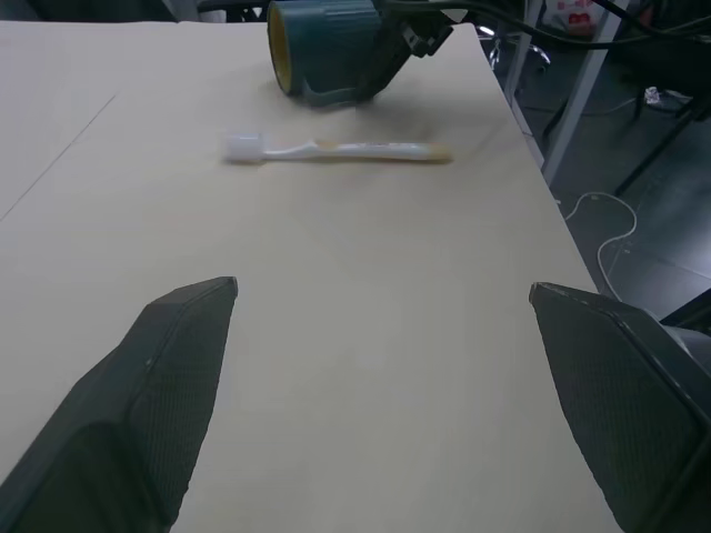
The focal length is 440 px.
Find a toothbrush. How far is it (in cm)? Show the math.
Location: (248, 149)
Edges: (227, 148), (447, 148)
Apparent size = 447 - 227 = 220 px
Real size ≈ 18.0 cm
Distance from the camera = focal length · real size / apparent size = 440 · 18.0 / 220 = 36.0 cm
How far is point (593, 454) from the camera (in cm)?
7.7
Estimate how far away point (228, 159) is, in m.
0.368
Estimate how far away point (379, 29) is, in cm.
37.3
